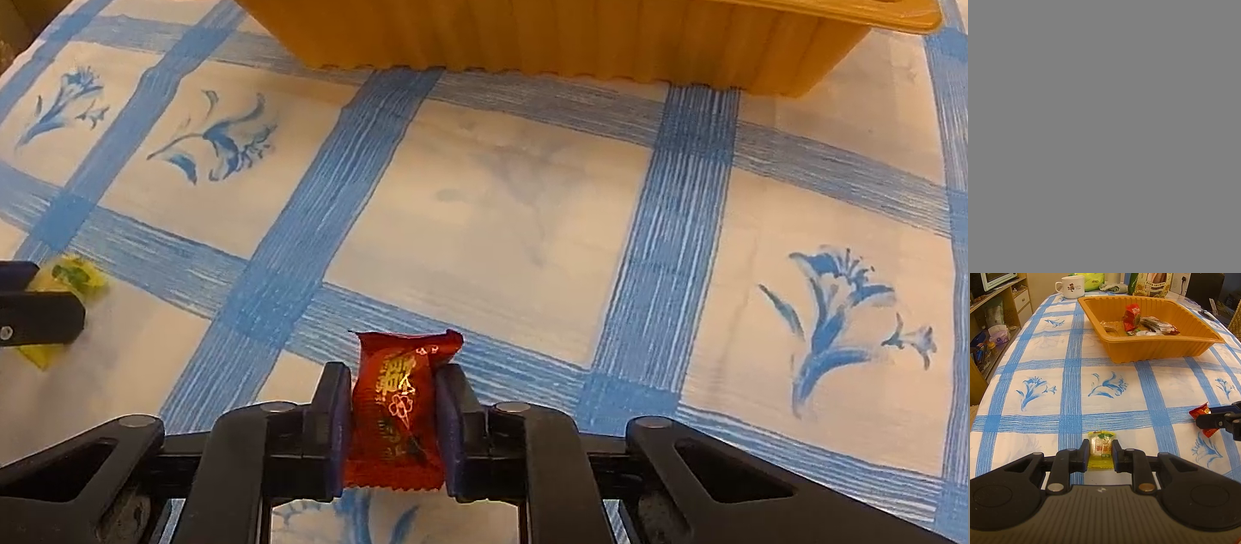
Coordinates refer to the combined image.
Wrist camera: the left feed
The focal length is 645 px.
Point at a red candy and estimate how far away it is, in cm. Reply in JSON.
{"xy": [399, 409], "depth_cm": 12.8}
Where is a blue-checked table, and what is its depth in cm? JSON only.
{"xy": [524, 216], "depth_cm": 20.9}
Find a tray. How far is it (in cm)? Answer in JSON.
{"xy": [480, 35], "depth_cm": 22.6}
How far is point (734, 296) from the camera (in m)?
0.18
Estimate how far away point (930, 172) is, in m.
0.18
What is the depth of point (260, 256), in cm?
22.3
